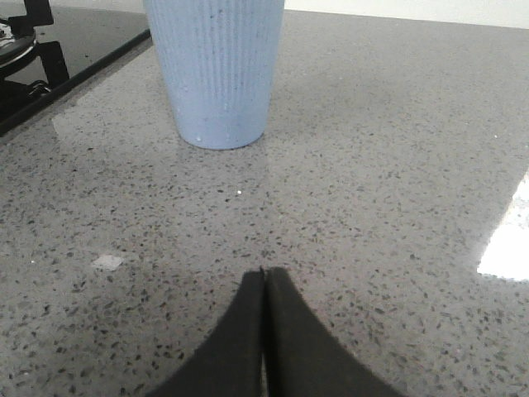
Operator: Tell me how far the end effector's fingertips are from the pale blue ribbed cup at 216,71.
[A] 206 mm
[B] 133 mm
[C] 86 mm
[D] 56 mm
Robot: [B]
